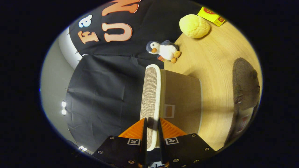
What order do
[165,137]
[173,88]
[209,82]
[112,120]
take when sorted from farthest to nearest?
1. [112,120]
2. [209,82]
3. [173,88]
4. [165,137]

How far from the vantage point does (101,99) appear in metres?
0.80

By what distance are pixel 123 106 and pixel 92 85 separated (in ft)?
1.84

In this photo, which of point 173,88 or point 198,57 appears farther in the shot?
point 198,57

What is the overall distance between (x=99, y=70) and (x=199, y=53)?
114.8 cm

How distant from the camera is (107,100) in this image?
0.81 metres

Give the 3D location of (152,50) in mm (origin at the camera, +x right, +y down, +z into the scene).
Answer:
(8, -264, 433)

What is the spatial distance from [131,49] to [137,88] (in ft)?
1.85

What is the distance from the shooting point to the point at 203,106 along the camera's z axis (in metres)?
0.23

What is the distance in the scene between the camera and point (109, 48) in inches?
30.71

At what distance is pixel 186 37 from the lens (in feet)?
1.19

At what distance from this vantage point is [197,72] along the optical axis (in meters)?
0.29

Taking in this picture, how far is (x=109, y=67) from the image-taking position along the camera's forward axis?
0.90 meters

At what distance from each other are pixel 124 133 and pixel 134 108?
0.79m

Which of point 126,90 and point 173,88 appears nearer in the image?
point 173,88

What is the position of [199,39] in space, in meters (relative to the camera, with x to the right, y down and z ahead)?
(0.240, -0.272, 0.254)

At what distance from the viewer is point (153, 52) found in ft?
1.46

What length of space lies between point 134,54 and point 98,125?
3.869 feet

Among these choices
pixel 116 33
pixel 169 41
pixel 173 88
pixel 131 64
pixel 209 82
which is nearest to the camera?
pixel 173 88

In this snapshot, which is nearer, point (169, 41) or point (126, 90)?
point (169, 41)

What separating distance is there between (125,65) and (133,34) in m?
0.47

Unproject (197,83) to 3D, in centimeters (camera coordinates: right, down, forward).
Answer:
(17.1, -1.4, 24.7)

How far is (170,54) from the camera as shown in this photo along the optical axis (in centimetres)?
44.2
